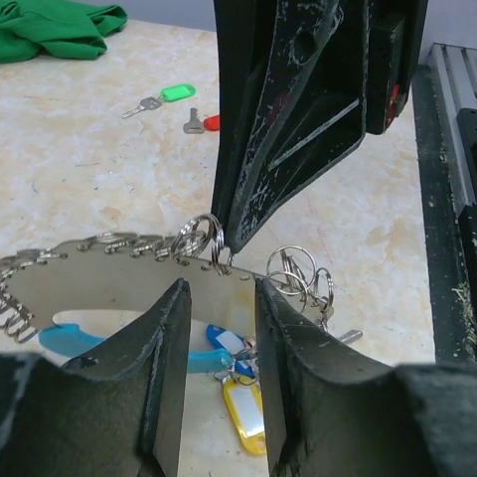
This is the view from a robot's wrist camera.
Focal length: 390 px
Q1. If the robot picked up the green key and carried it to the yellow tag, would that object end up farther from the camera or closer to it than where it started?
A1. Closer

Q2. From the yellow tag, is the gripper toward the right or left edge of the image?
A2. Left

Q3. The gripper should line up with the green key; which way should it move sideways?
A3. Left

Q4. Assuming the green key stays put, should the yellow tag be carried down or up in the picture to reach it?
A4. Up

